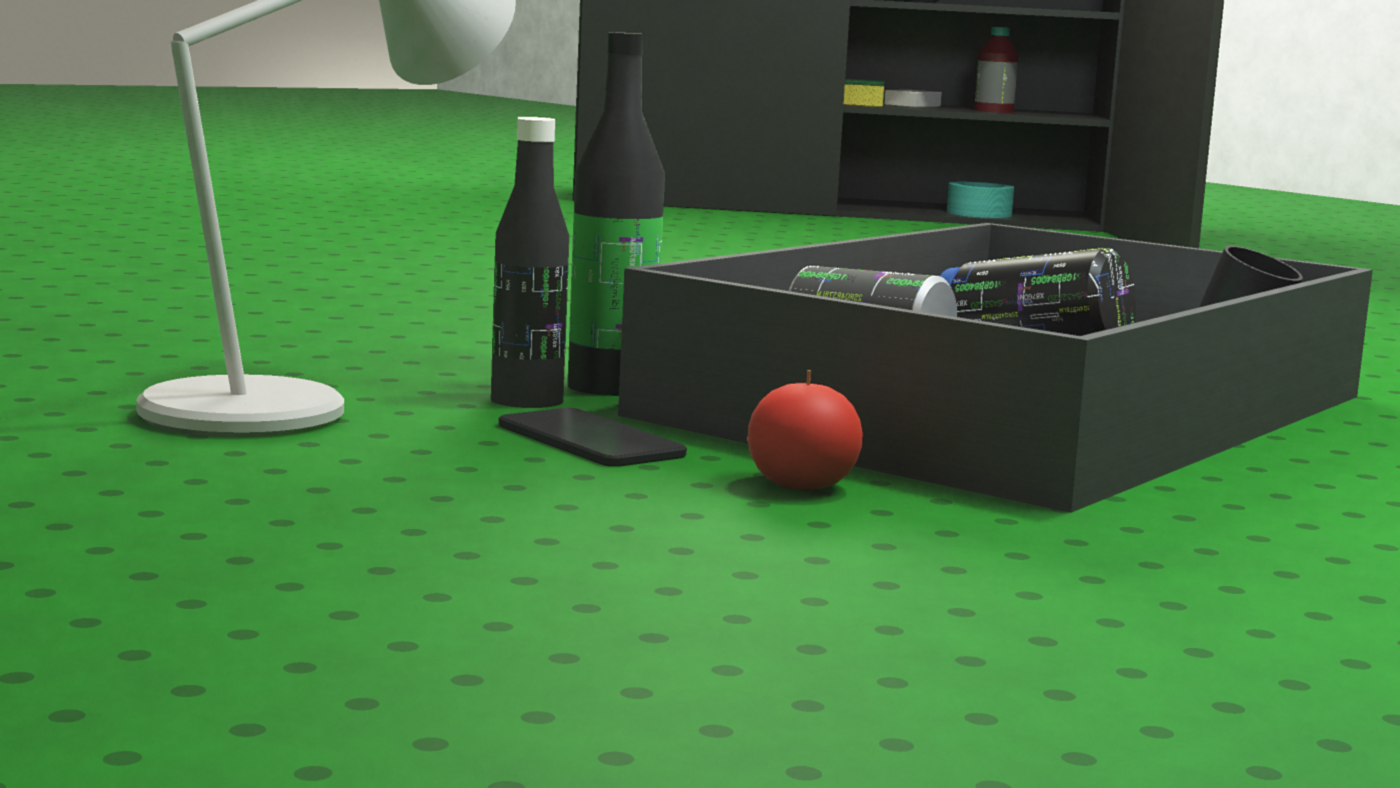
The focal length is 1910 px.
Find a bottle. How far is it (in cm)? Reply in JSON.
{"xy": [612, 220], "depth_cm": 158.4}
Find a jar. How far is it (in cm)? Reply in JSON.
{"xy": [1048, 291], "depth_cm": 148.1}
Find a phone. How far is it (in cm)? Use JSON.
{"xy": [592, 437], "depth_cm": 141.9}
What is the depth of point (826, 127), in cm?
307.5
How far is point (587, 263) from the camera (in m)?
1.599
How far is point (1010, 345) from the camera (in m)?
1.316
